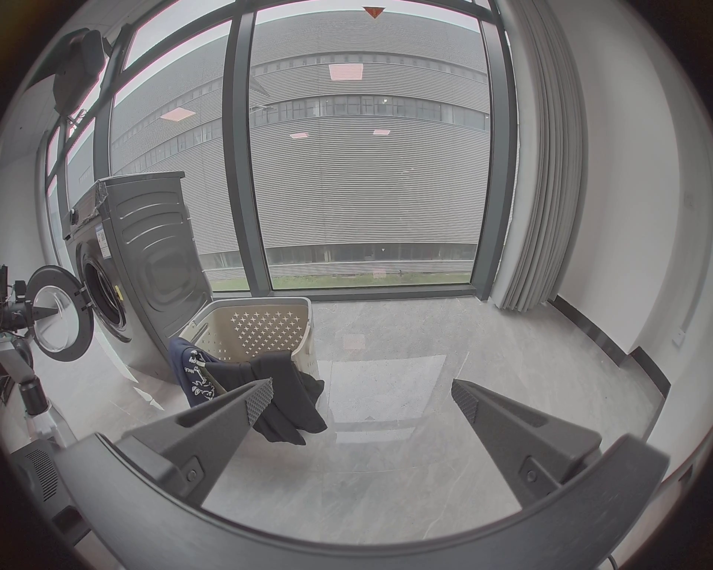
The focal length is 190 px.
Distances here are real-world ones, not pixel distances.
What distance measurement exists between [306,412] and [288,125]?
126.0 centimetres

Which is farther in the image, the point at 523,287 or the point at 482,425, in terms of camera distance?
the point at 523,287

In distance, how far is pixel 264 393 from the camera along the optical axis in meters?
0.09

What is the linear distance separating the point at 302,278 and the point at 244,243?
0.44 m

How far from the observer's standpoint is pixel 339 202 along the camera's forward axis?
3.435 ft

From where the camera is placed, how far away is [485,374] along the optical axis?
69.2 cm

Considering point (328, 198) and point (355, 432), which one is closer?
point (355, 432)

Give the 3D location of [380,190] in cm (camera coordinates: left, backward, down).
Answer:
(-13.3, -102.4, -53.4)

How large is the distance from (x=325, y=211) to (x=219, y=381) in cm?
96.8

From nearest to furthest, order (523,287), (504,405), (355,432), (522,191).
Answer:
(504,405) → (355,432) → (522,191) → (523,287)

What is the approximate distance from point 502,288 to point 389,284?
752 mm

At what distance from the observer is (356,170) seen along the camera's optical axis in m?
0.96

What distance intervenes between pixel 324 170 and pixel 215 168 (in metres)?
0.66

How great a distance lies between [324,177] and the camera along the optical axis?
97.3cm

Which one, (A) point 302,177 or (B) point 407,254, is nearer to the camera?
(A) point 302,177

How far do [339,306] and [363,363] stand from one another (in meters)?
0.47

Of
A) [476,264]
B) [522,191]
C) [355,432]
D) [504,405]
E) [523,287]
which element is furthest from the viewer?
[476,264]

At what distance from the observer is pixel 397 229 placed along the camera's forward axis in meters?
1.14

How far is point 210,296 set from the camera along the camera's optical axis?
819 mm

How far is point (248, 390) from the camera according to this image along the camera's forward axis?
0.257 feet

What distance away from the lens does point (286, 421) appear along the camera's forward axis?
0.40 metres

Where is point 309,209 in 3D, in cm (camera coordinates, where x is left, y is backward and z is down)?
(27.8, -105.7, -43.6)

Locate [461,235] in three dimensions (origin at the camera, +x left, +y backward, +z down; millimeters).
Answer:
(-694, -1167, -329)
